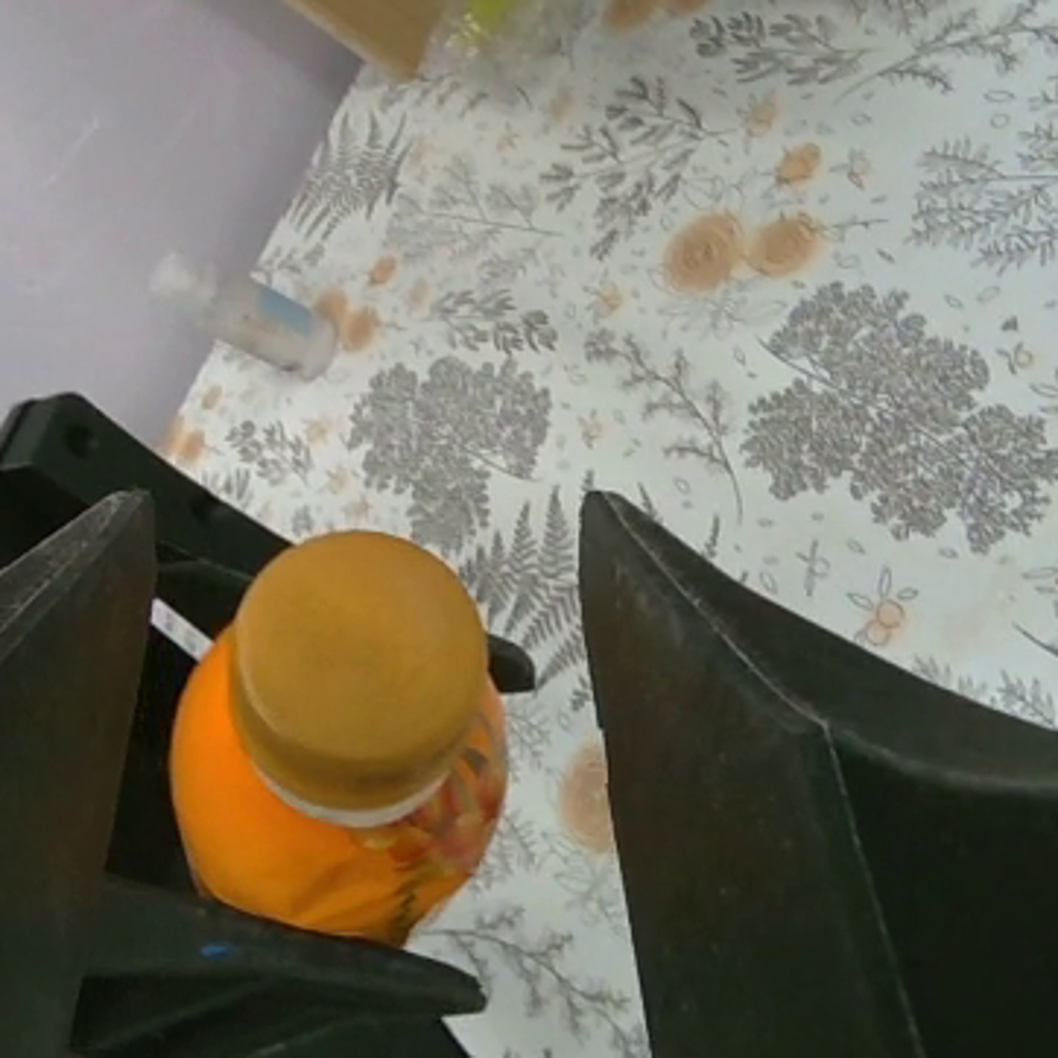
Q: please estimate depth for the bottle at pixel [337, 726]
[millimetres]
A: 168 millimetres.
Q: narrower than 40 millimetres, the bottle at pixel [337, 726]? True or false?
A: False.
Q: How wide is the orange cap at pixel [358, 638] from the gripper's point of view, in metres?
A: 0.04 metres.
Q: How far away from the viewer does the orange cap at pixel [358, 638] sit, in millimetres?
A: 173 millimetres.
